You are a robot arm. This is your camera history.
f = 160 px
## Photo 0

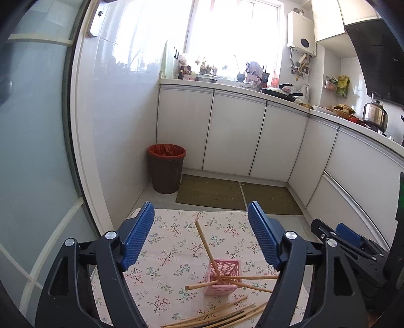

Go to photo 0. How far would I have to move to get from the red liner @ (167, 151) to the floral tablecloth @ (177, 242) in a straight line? 79.2 centimeters
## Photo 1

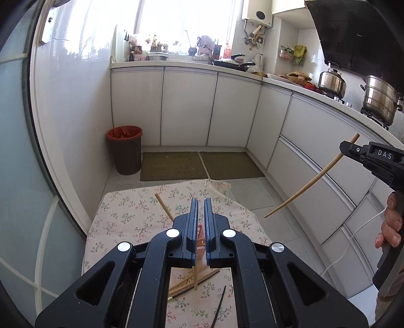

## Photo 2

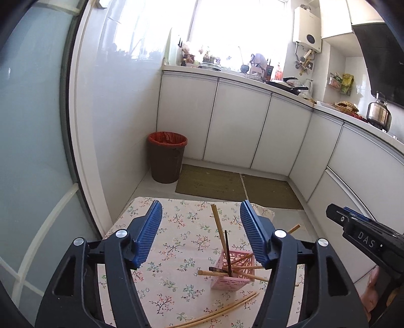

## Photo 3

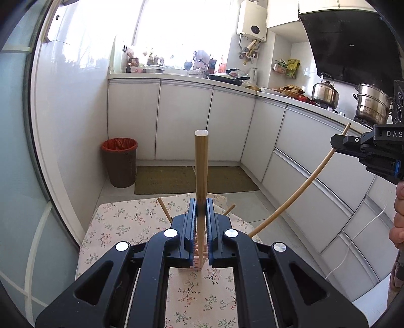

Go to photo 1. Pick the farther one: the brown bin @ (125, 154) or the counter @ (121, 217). the brown bin
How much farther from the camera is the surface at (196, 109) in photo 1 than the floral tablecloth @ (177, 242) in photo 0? 70.9 centimeters
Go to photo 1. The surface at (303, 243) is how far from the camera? 71.1 centimeters
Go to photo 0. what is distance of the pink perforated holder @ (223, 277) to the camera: 29.8 centimeters
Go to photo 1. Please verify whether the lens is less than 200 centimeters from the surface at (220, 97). yes
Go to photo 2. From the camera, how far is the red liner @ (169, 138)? 109.4 centimeters
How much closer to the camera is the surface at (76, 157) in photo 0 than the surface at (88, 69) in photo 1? 25.6 centimeters
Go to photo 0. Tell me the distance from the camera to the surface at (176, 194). 108.9 centimeters
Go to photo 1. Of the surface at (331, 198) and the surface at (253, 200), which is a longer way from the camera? the surface at (253, 200)
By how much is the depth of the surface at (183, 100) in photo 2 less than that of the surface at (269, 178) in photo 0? 26.0 centimeters
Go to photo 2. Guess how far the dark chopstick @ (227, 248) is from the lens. 28.3 centimeters
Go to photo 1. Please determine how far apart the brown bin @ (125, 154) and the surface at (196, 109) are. 62.8 centimeters
